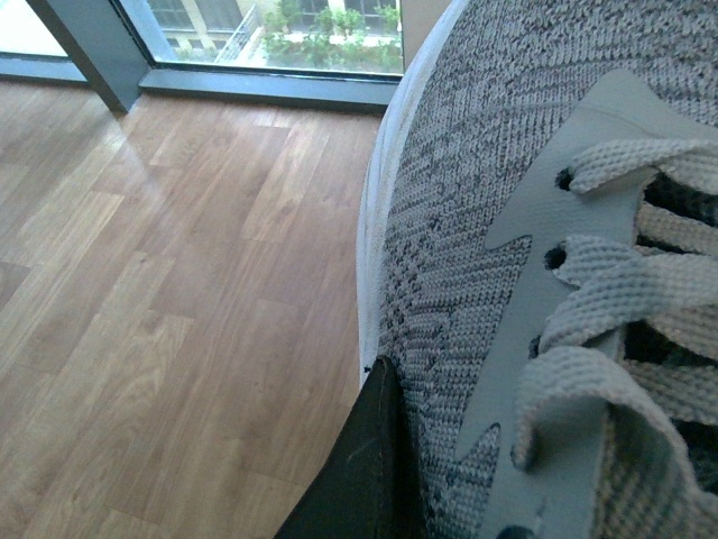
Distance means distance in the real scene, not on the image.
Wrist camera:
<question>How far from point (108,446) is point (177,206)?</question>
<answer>0.49 meters.</answer>
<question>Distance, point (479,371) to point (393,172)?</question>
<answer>0.06 meters.</answer>
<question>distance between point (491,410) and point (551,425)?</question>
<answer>0.01 meters.</answer>
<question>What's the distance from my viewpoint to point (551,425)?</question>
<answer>0.06 meters.</answer>
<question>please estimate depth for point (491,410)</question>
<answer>0.07 meters.</answer>
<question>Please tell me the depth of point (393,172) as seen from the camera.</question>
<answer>0.12 meters.</answer>
